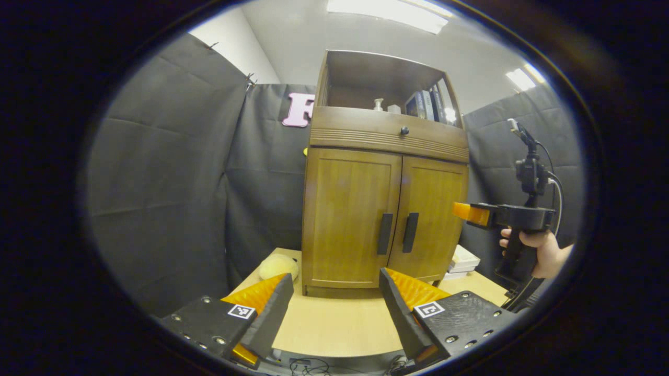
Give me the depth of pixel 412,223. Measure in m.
About 0.456 m

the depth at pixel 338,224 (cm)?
About 49.6 cm

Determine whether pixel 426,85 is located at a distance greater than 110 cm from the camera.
Nope

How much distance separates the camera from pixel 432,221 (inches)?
About 18.7 in

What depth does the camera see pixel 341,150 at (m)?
About 0.487 m

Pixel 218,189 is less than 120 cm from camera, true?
Yep

